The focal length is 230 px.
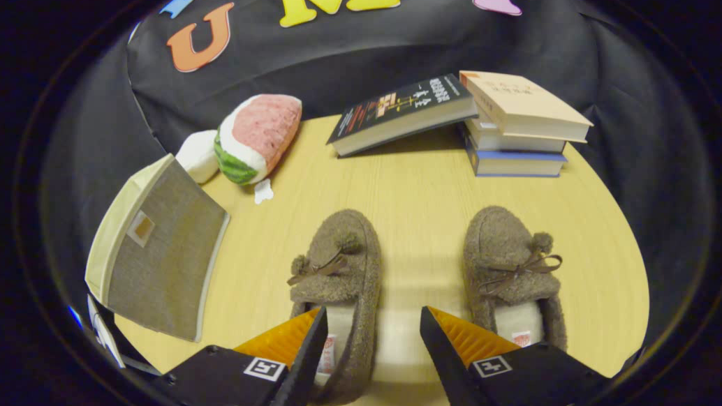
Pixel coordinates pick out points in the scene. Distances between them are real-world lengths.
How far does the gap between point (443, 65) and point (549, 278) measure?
0.654m

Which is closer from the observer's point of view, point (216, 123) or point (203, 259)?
point (203, 259)

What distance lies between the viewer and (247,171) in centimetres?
34.8

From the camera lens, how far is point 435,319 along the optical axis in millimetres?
114

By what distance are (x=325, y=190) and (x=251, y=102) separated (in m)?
0.313

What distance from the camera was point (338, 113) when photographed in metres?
0.664

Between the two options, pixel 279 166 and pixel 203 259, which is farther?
pixel 279 166

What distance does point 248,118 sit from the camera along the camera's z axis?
0.379 m

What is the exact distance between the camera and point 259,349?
77 millimetres

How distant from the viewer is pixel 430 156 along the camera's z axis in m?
0.368

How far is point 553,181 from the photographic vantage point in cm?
27.2

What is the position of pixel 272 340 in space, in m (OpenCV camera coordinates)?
(-0.049, 0.081, 0.089)

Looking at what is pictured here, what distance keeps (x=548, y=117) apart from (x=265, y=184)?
49.3 centimetres

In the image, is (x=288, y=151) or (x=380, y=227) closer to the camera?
(x=380, y=227)

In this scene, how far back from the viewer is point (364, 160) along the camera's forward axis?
0.397 metres

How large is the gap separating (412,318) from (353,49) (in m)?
0.706

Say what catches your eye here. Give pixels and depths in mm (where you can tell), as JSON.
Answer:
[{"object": "storage box", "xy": [156, 263]}, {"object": "counter", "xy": [415, 187], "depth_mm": 324}, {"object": "watermelon-slice plush", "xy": [255, 137], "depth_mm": 366}]

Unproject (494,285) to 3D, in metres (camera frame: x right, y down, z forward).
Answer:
(0.105, 0.075, 0.144)
